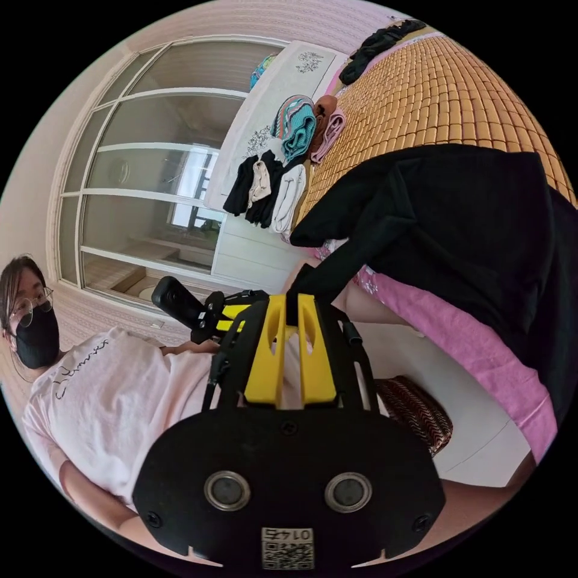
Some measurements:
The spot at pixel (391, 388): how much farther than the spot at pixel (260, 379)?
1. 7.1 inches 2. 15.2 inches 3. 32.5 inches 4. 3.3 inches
2.
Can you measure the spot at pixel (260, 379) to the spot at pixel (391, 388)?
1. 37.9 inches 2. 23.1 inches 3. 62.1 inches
2.
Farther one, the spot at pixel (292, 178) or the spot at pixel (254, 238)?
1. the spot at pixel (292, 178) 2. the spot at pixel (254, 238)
2.
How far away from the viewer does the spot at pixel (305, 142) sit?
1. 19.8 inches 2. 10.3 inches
1.
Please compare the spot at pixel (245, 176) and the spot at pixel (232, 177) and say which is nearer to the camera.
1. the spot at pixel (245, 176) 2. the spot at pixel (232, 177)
1.
